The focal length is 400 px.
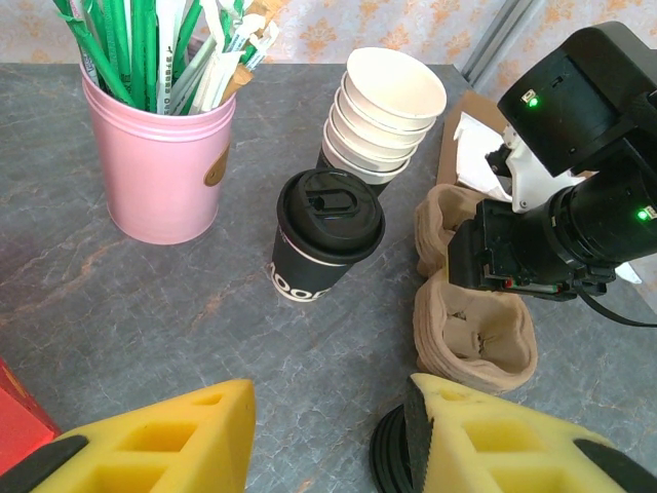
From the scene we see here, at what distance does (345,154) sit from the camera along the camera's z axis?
358mm

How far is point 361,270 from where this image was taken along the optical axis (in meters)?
0.438

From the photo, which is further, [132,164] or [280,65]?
[280,65]

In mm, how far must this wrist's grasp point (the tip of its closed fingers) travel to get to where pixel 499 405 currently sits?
37

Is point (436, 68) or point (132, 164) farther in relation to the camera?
point (436, 68)

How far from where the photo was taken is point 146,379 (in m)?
0.319

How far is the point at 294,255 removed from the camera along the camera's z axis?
0.318 metres

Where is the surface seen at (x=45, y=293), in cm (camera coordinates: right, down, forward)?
(-22.9, 3.8, 33.0)

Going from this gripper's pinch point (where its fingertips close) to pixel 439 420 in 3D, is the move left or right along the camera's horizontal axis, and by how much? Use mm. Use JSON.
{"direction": "right", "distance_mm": 19}

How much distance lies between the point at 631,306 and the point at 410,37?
52.7 cm

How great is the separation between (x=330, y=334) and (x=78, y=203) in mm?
269

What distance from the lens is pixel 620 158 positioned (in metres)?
0.220

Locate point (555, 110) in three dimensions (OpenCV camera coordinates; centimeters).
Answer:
(12.8, -7.5, 22.0)

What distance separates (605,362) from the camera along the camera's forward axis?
47.4 cm

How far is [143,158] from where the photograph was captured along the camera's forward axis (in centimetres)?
29.2

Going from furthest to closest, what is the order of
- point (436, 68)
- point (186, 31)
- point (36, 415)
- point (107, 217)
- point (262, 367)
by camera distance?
1. point (436, 68)
2. point (107, 217)
3. point (262, 367)
4. point (186, 31)
5. point (36, 415)

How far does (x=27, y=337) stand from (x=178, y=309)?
11.2cm

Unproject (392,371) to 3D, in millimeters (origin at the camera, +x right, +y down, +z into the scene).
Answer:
(66, 119, 386)

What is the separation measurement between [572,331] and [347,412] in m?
0.313

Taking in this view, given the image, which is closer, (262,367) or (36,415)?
(36,415)

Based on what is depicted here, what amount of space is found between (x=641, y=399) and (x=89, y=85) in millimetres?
622

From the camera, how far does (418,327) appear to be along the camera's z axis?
370mm

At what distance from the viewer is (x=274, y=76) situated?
57.5 cm

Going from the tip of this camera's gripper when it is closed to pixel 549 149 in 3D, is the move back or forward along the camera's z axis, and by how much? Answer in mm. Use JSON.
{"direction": "forward", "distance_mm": 138}

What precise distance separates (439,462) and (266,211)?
392mm

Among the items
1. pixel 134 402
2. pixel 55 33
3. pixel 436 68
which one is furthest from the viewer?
pixel 436 68

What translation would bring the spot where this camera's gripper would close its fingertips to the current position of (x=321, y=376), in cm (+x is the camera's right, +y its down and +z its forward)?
(-0.3, 8.1, 26.9)
